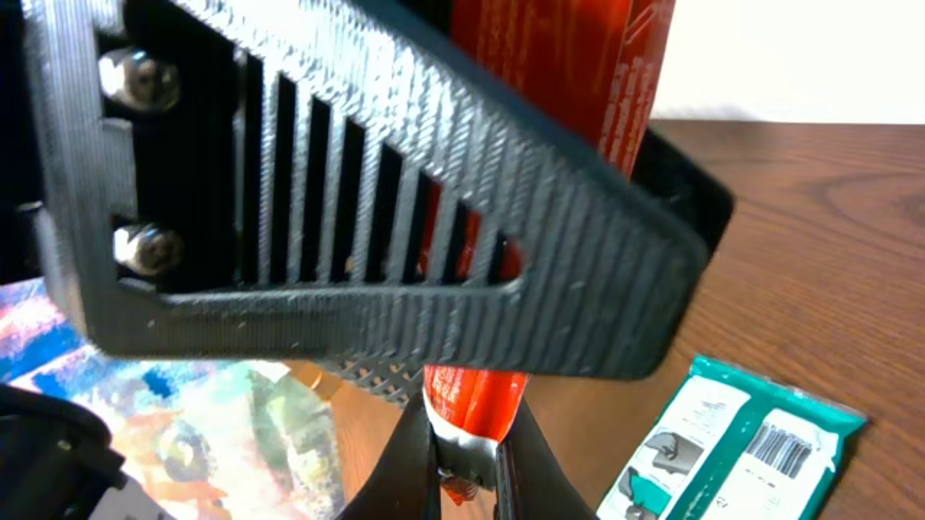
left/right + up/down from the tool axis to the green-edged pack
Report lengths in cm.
right by 22.2; down by 23.1
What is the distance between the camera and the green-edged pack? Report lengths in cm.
37.2
